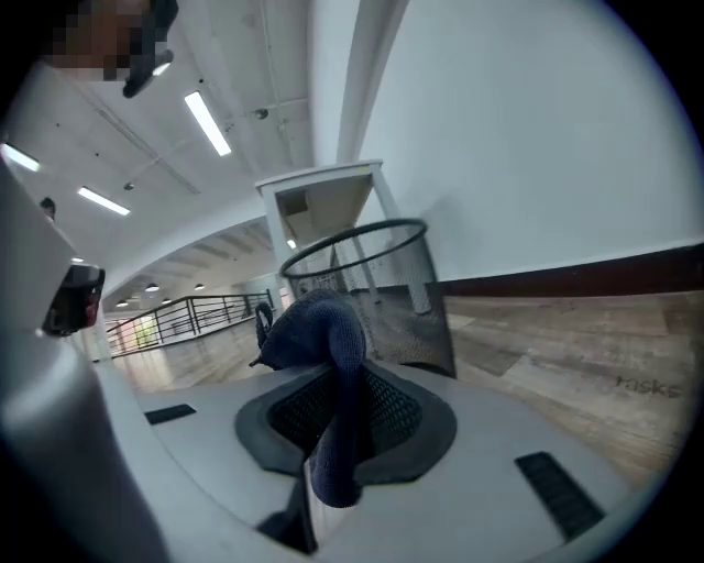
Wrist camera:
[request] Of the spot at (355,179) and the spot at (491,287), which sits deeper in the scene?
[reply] the spot at (355,179)
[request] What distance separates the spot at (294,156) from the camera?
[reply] approx. 119.2 inches
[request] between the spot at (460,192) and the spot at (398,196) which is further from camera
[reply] the spot at (398,196)
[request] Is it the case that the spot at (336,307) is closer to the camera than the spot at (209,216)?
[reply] yes
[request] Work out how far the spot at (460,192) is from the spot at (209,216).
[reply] approx. 184.6 inches
